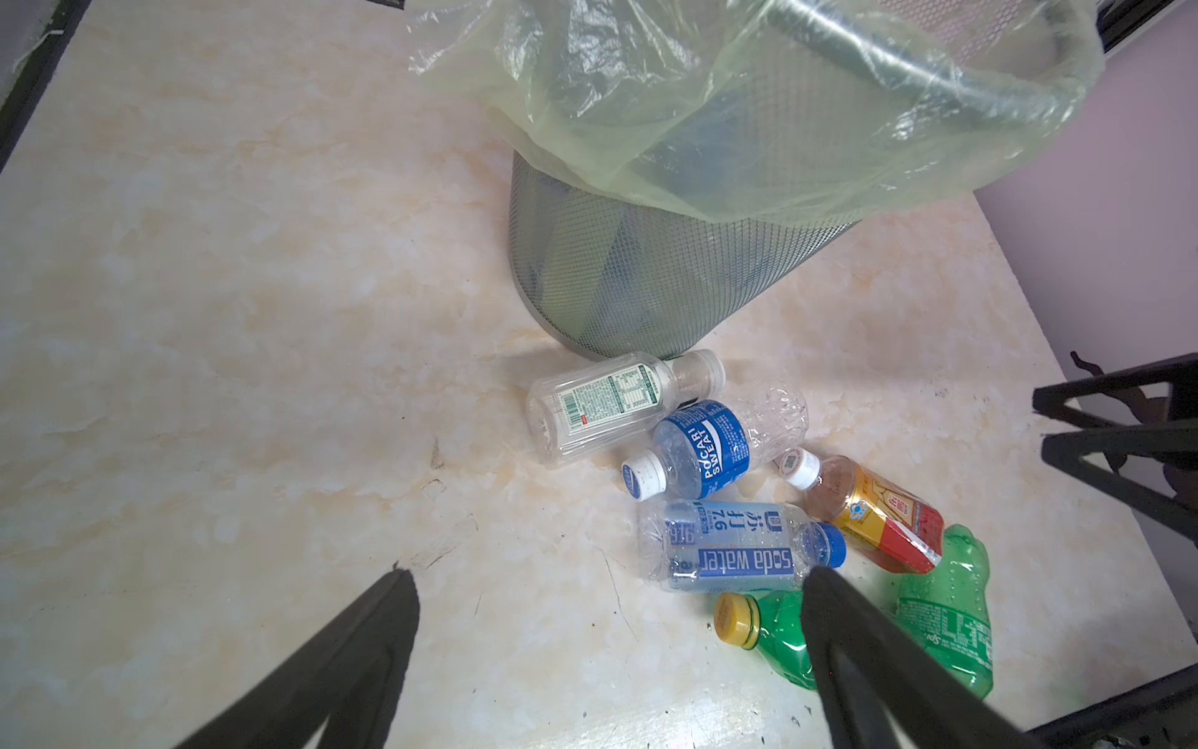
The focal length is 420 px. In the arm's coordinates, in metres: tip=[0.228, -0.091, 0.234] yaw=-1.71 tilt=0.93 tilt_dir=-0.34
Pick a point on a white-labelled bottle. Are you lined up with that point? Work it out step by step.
White-labelled bottle: at (609, 401)
Where the gripper would land if lowered vertically: (515, 579)
Error right in the picture ~ 0.051 m
Error up in the picture ~ 0.106 m
Picture right, in the arm's axes = (cos(yaw), sin(yaw)) = (cos(-1.71), sin(-1.71)) = (-0.139, -0.990)
Picture up, in the arm's axes = (-sin(yaw), cos(yaw)) = (0.990, -0.139)
Move = error right * picture right + error up * picture up = 0.051 * (-0.139, -0.990) + 0.106 * (0.990, -0.139) = (0.098, -0.065) m
Goal = tip + move = (0.228, -0.091) + (0.098, -0.065) = (0.326, -0.156) m
Distance to move = sqrt(0.098**2 + (-0.065)**2) = 0.118 m
Lined up (within 0.02 m)? 0.118 >= 0.02, so no
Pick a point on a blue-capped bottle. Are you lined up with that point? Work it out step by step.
Blue-capped bottle: at (713, 440)
Where the gripper would land if lowered vertically: (515, 579)
Error right in the picture ~ 0.129 m
Error up in the picture ~ 0.084 m
Picture right, in the arm's axes = (cos(yaw), sin(yaw)) = (cos(-1.71), sin(-1.71)) = (-0.139, -0.990)
Picture up, in the arm's axes = (-sin(yaw), cos(yaw)) = (0.990, -0.139)
Move = error right * picture right + error up * picture up = 0.129 * (-0.139, -0.990) + 0.084 * (0.990, -0.139) = (0.065, -0.139) m
Goal = tip + move = (0.228, -0.091) + (0.065, -0.139) = (0.293, -0.230) m
Distance to move = sqrt(0.065**2 + (-0.139)**2) = 0.153 m
Lined up (within 0.02 m)? 0.153 >= 0.02, so no
